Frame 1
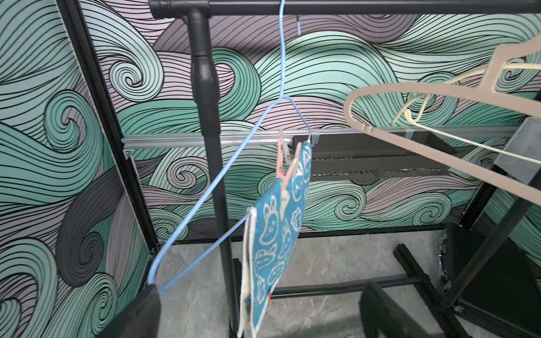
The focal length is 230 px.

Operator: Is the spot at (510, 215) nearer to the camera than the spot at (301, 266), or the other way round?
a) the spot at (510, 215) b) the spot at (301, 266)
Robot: a)
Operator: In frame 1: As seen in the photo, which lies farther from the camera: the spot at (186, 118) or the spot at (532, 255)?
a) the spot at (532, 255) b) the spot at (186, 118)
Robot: a)
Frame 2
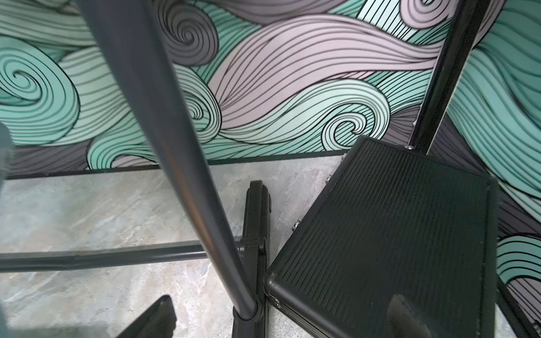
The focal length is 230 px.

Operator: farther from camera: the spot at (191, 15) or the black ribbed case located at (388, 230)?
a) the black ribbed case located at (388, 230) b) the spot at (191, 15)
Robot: b)
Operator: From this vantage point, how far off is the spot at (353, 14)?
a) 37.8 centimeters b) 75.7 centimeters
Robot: a)
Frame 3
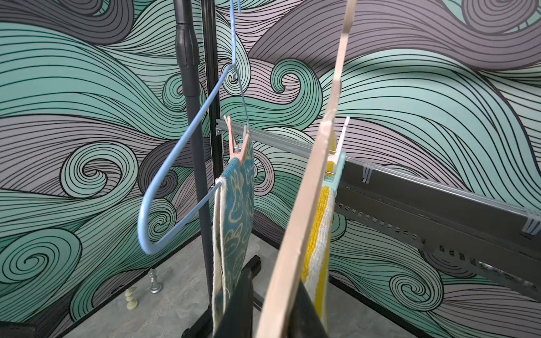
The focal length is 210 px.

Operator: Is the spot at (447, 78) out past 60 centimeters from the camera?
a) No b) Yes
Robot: a)
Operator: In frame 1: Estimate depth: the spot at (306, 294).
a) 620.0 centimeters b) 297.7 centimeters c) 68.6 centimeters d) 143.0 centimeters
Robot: c)
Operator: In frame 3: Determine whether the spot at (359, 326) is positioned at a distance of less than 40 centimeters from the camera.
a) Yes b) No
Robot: b)
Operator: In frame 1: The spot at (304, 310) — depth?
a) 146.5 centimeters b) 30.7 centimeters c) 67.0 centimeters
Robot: c)
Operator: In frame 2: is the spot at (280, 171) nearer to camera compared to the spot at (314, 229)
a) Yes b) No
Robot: b)
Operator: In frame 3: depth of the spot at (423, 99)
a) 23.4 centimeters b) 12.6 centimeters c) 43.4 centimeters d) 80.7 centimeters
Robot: c)
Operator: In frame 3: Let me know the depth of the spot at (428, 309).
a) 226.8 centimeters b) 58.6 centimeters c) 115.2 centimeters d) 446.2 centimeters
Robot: b)
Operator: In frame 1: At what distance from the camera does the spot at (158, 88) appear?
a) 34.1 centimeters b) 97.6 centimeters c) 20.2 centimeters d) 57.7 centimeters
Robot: d)
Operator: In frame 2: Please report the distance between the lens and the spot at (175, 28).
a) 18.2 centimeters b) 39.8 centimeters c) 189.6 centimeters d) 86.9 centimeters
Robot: b)
